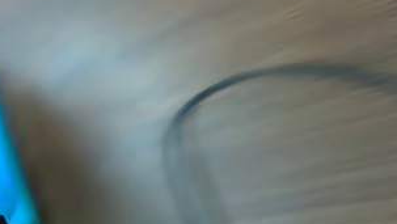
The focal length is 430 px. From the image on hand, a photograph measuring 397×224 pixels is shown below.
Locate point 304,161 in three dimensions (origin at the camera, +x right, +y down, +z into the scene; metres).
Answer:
(0.067, 0.031, 0.266)

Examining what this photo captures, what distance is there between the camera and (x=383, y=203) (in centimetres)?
25.1

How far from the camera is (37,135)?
0.346 metres

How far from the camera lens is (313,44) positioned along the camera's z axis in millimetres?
257

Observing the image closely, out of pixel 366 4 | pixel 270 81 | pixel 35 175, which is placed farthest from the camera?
pixel 35 175

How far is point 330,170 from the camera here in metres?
0.261

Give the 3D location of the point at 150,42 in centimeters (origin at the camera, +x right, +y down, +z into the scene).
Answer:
(-3.4, -4.9, 29.9)

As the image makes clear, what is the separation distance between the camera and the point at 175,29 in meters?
0.291

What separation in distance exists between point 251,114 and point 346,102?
2.38 inches

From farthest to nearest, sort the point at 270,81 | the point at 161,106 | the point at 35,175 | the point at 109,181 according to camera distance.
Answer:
1. the point at 35,175
2. the point at 109,181
3. the point at 161,106
4. the point at 270,81

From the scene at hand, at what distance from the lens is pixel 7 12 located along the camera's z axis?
34.6 centimetres

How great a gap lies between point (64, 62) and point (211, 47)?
121mm

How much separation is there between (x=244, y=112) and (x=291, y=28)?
62mm

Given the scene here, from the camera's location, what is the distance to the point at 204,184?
0.294 metres

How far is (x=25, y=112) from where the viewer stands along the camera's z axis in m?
0.348

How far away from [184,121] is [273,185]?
0.242 feet

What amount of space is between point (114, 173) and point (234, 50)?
0.129 m

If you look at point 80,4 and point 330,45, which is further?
point 80,4

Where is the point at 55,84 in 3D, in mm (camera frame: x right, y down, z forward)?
(-110, -22, 334)

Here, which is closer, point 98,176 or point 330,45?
point 330,45

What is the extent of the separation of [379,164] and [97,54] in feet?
0.681

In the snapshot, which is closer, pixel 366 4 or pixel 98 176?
pixel 366 4

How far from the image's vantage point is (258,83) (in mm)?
272
